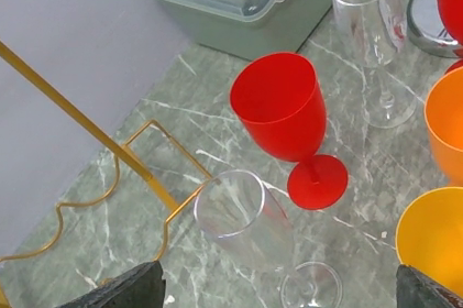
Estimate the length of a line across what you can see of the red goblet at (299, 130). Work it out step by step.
Real size: about 6.8 cm
Endpoints: (257, 144), (326, 122)
Size in pixels = sqrt((326 - 257)^2 + (144 - 122)^2) = 72 px
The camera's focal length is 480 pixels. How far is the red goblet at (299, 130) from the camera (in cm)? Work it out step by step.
Distance = focal length * real size / size in pixels = 480 * 6.8 / 72 = 45.3 cm
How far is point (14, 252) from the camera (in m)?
0.674
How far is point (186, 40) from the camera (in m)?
0.751
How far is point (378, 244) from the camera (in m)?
0.512
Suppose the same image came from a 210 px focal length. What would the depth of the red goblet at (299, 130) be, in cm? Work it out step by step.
Distance = focal length * real size / size in pixels = 210 * 6.8 / 72 = 19.8 cm
